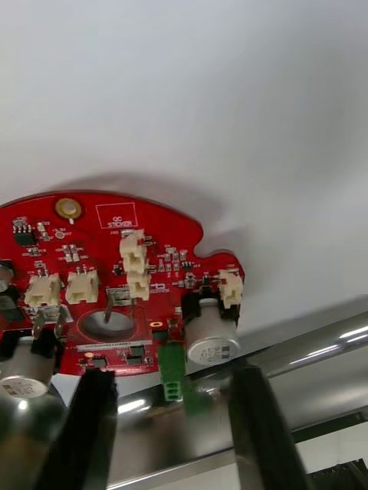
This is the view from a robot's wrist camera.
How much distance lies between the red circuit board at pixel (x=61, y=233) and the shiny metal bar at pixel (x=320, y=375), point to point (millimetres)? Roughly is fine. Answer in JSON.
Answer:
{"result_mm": 120}
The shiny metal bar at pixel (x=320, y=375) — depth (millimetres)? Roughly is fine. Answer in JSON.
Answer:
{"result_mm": 127}
